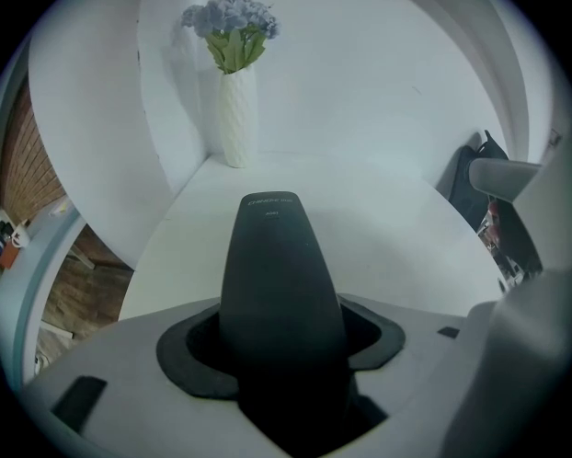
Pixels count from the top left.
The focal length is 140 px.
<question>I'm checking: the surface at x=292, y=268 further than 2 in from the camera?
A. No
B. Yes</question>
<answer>B.</answer>
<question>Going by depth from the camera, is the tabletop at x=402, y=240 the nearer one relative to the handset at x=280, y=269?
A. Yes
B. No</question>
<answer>B.</answer>
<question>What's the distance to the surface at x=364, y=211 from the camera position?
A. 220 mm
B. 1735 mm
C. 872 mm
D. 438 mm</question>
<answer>A.</answer>
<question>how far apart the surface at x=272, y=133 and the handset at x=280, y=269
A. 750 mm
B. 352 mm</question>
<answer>B.</answer>
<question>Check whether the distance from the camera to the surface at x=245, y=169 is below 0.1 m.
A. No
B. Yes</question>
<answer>A.</answer>
